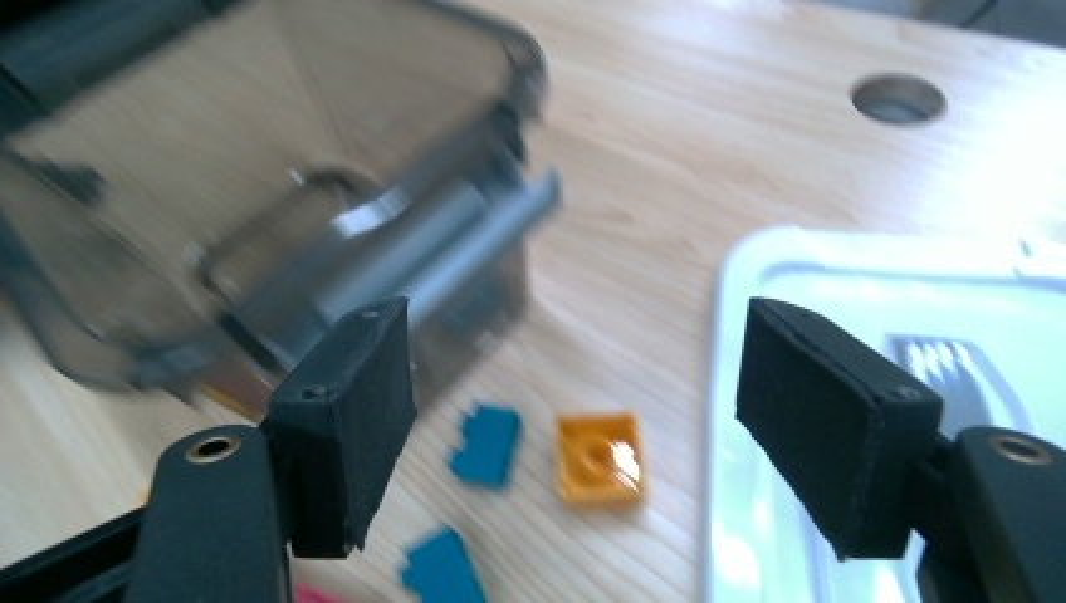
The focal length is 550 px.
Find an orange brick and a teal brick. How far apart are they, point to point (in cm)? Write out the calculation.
Orange brick: at (602, 458), depth ≈ 20.9 cm
Teal brick: at (486, 443), depth ≈ 22.1 cm
Difference across the image ≈ 4.5 cm
Depth difference = 22.1 - 20.9 = 1.2 cm
Total distance = √(difference across the image² + depth difference²) = √(4.5² + 1.2²) = 4.7 cm
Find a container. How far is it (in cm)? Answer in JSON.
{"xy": [252, 189], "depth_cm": 35.6}
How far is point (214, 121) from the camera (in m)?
0.32
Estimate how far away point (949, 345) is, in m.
0.22
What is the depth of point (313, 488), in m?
0.07
